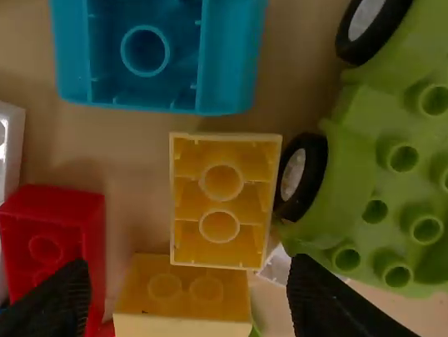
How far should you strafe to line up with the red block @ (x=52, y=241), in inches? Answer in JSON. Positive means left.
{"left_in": 1.9}

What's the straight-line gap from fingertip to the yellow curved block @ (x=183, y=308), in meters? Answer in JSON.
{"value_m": 0.030}

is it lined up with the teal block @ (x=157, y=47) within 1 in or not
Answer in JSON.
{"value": false}

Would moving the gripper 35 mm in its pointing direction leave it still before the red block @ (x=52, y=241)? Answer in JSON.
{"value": false}

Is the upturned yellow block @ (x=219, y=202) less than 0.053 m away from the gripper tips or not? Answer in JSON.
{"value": true}

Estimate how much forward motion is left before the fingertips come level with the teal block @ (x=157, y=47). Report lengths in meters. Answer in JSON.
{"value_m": 0.026}

